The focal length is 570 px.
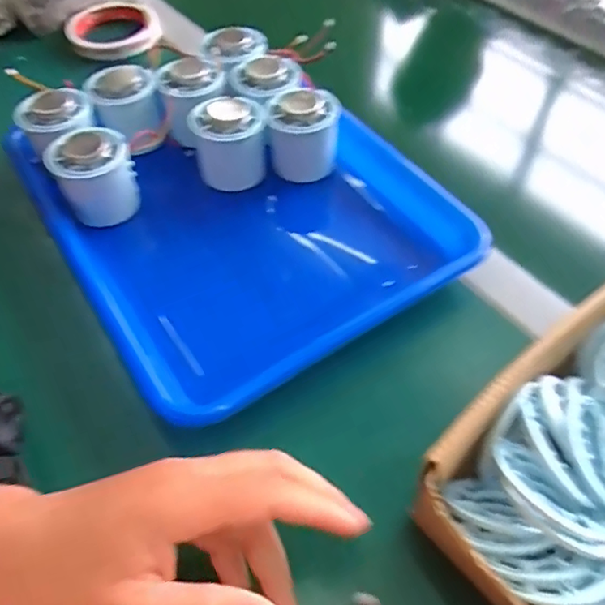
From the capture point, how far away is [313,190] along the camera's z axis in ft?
1.552

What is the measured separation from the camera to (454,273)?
36.9 cm

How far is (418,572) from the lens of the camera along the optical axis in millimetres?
309

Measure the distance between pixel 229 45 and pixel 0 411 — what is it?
336mm

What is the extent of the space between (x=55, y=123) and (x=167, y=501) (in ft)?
1.031

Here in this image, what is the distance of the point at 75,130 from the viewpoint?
0.420 m

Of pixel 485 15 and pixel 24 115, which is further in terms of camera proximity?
pixel 485 15

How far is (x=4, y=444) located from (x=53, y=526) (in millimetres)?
83

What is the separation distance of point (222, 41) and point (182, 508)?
0.392 m

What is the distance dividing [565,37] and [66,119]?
21.59 inches

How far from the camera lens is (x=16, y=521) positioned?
23.9 cm

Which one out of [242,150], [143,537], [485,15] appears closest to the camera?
[143,537]

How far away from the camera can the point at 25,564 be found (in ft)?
0.739

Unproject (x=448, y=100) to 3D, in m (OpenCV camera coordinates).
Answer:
(0.319, -0.441, 1.232)

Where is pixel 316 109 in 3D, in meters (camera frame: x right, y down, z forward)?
(0.010, -0.142, 0.417)

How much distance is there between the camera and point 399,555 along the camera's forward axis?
313 millimetres

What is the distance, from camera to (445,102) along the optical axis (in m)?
1.236

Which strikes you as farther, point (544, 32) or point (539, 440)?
point (544, 32)

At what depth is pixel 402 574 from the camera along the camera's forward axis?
0.310 m

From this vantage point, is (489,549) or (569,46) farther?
(569,46)

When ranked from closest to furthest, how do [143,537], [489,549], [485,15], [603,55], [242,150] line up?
1. [143,537]
2. [489,549]
3. [242,150]
4. [603,55]
5. [485,15]

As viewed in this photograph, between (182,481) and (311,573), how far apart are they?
0.122 m

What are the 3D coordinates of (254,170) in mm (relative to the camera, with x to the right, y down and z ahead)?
(-38, -104, 445)
